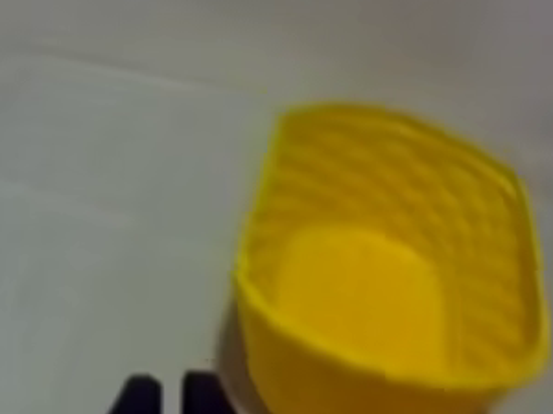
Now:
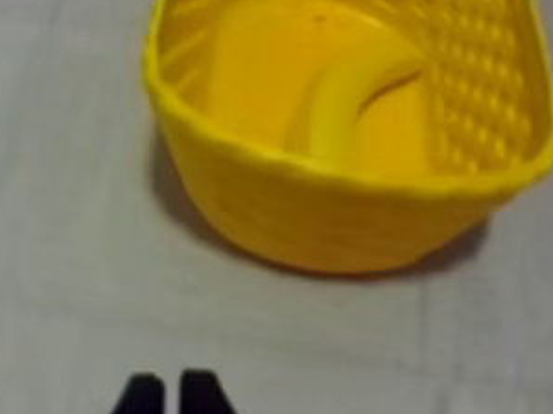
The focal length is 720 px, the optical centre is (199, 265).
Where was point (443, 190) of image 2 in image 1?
[449, 385]
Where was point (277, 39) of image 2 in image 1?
[331, 261]
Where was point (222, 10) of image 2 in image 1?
[290, 231]
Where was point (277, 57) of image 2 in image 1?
[330, 276]
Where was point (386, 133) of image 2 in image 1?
[411, 346]
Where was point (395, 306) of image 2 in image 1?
out of view
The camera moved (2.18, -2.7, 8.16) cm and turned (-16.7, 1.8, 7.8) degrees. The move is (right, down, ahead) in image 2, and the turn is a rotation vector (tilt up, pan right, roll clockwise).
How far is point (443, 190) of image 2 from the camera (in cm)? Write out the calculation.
In image 1: (449, 385)
Lens distortion: too large to triangulate
Depth ≈ 24.4 cm
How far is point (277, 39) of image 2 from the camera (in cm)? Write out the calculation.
In image 1: (331, 261)
Lens distortion: too large to triangulate
Depth ≈ 40.3 cm
